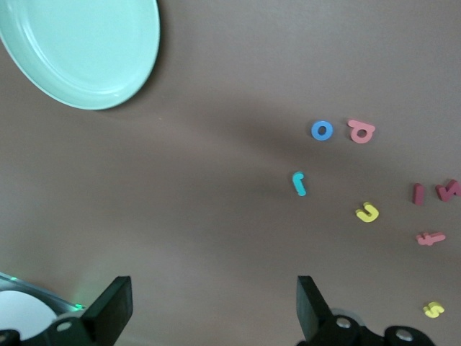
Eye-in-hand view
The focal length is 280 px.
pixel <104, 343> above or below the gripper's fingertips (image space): below
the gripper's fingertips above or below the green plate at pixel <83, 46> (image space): below
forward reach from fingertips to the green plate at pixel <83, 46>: 192 millimeters
